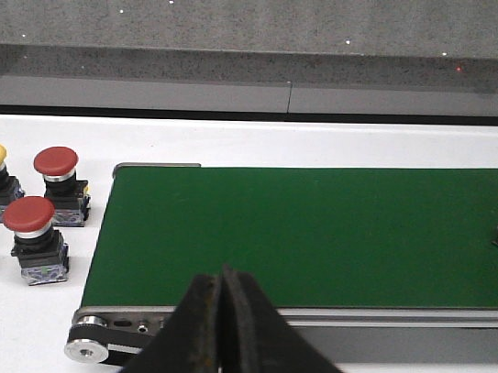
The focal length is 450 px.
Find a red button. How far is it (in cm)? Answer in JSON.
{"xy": [27, 214], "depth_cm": 34.9}
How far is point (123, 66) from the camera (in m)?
0.547
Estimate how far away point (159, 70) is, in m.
0.548
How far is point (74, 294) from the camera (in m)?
0.384
